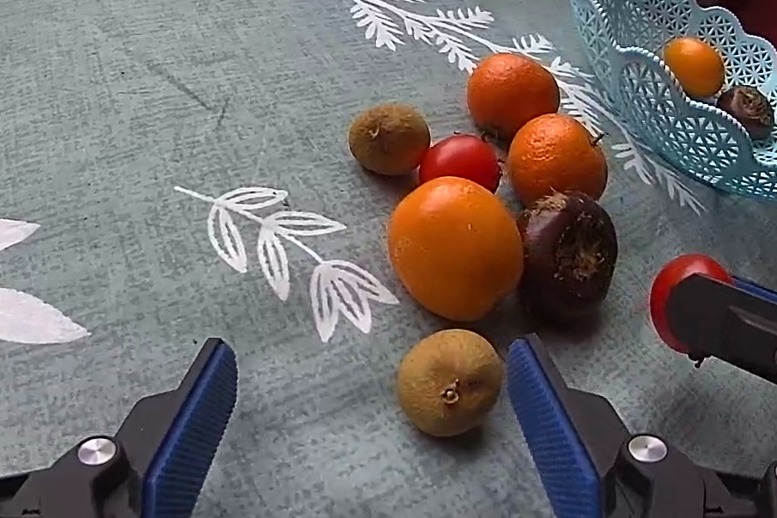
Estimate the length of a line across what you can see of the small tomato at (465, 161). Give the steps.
Physical size ≈ 2.7 cm
Edge pixels: (425, 156), (500, 166)
Size in pixels = √((500 - 425)² + (166 - 156)²) = 76 px
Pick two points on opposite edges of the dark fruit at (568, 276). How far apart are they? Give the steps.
Physical size ≈ 4.2 cm
Edge pixels: (567, 193), (569, 325)
Size in pixels = √((569 - 567)² + (325 - 193)²) = 132 px
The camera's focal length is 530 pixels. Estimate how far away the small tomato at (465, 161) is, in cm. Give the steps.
Distance = focal length · physical size / size in pixels = 530 · 2.7 / 76 = 18.8 cm
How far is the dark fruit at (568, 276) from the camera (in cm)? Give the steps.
Distance = focal length · physical size / size in pixels = 530 · 4.2 / 132 = 16.9 cm
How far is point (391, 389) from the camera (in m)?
0.139
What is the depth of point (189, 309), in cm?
14.0
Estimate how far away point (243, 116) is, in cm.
19.6
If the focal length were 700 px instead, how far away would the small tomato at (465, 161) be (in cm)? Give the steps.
Distance = focal length · physical size / size in pixels = 700 · 2.7 / 76 = 24.9 cm
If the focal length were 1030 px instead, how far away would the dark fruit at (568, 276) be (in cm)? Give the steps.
Distance = focal length · physical size / size in pixels = 1030 · 4.2 / 132 = 32.8 cm
